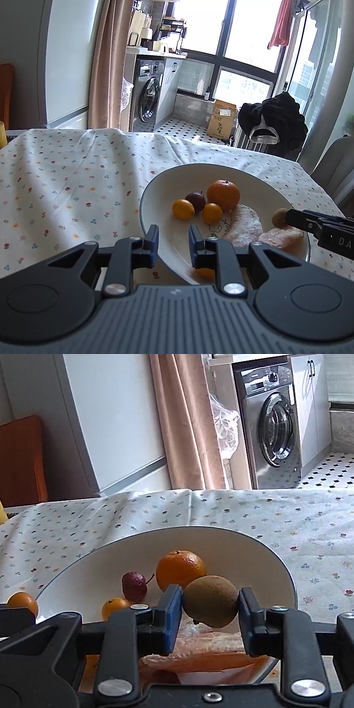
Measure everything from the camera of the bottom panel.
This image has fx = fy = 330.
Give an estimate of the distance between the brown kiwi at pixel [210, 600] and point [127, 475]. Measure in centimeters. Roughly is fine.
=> approximately 106cm
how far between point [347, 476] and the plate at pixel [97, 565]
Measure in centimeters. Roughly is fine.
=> approximately 222cm
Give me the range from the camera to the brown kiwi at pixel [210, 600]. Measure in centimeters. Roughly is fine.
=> approximately 12cm
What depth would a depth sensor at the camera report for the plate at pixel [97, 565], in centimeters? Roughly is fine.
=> approximately 31cm
